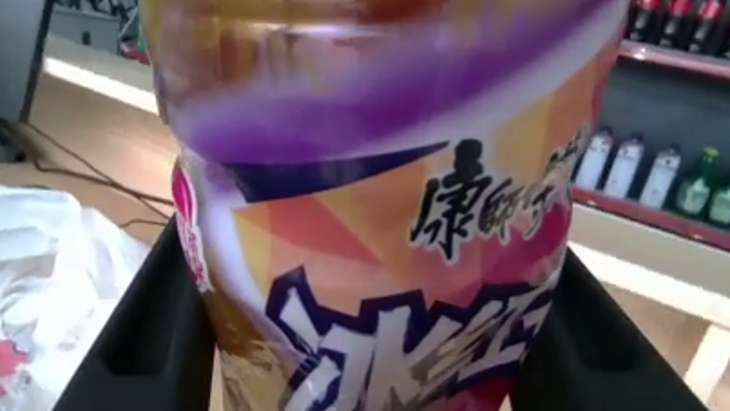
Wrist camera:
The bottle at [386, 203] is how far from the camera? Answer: About 6.6 centimetres
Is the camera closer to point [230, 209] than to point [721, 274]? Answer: Yes
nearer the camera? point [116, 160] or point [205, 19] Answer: Point [205, 19]
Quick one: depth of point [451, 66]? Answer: About 5.9 centimetres
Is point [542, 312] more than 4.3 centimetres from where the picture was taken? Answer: Yes
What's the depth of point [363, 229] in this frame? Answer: About 6.7 centimetres
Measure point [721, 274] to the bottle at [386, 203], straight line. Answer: About 43.5 centimetres
